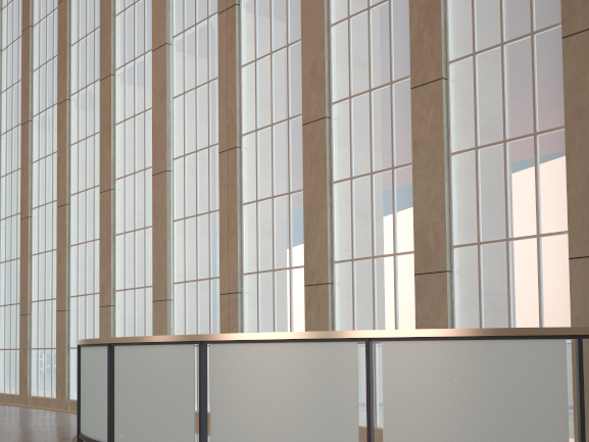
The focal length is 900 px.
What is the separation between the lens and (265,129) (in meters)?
21.2

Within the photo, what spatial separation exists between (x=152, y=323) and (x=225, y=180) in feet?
16.3

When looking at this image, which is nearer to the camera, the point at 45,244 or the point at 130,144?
the point at 130,144

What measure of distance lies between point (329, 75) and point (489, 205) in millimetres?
5322

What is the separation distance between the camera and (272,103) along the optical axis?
21027 mm

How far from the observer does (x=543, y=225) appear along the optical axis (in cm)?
1486

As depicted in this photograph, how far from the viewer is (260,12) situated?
71.3ft

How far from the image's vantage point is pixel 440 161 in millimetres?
16572

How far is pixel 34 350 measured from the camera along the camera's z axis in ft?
103

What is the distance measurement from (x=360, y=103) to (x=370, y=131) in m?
0.70

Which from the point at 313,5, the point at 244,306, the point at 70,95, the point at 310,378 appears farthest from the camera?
the point at 70,95

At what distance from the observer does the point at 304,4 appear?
793 inches

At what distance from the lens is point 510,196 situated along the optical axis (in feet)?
50.6

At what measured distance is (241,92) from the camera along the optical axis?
2206cm

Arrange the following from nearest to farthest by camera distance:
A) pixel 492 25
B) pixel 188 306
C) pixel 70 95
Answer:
pixel 492 25, pixel 188 306, pixel 70 95

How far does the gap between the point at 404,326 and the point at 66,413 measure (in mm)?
9961

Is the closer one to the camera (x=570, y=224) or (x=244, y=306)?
(x=570, y=224)

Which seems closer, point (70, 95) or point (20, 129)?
point (70, 95)

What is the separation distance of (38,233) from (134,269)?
744 cm

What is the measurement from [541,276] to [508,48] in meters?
3.94

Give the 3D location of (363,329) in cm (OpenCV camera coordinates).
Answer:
(138, 216, 1801)

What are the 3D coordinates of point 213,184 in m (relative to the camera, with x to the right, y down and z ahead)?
(-2.03, -0.92, 22.80)

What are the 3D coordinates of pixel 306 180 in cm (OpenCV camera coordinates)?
(26, -87, 1960)
